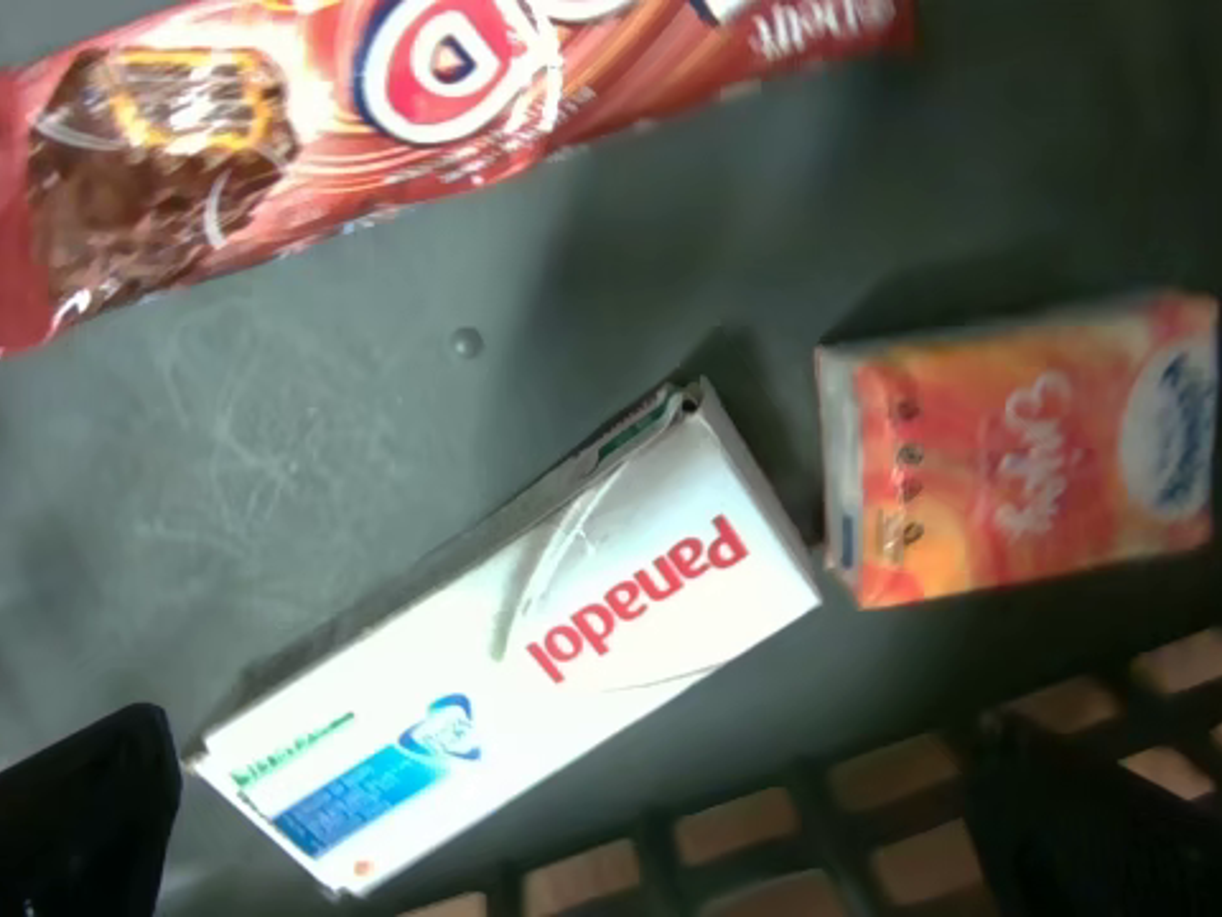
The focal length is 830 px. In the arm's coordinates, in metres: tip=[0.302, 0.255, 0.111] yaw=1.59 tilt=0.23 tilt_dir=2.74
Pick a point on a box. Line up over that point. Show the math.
Box: pixel (1019, 434)
Where the gripper would land: (525, 551)
Offset right in the picture ≈ 0.091 m
Offset up in the picture ≈ 0.024 m
Picture right, in the arm's axes = (cos(yaw), sin(yaw)) = (cos(1.59), sin(1.59)) = (-0.019, 1.000)
Picture up, in the arm's axes = (-sin(yaw), cos(yaw)) = (-1.000, -0.019)
Move = offset right * picture right + offset up * picture up = 0.091 * (-0.019, 1.000) + 0.024 * (-1.000, -0.019) = (-0.026, 0.091) m
Target = tip + move = (0.302, 0.255) + (-0.026, 0.091) = (0.276, 0.346) m
Length of the move = sqrt((-0.026)^2 + 0.091^2) = 0.095 m
Already lined up (within 0.02 m)? 0.095 >= 0.02, so no
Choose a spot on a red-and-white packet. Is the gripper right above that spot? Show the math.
Red-and-white packet: pixel (159, 156)
Where the gripper would land: (525, 551)
Offset right in the picture ≈ -0.062 m
Offset up in the picture ≈ 0.071 m
Picture right, in the arm's axes = (cos(yaw), sin(yaw)) = (cos(1.59), sin(1.59)) = (-0.019, 1.000)
Picture up, in the arm's axes = (-sin(yaw), cos(yaw)) = (-1.000, -0.019)
Move = offset right * picture right + offset up * picture up = -0.062 * (-0.019, 1.000) + 0.071 * (-1.000, -0.019) = (-0.070, -0.063) m
Target = tip + move = (0.302, 0.255) + (-0.070, -0.063) = (0.232, 0.192) m
Length of the move = sqrt((-0.070)^2 + (-0.063)^2) = 0.094 m
Lined up (within 0.02 m)? 0.094 >= 0.02, so no
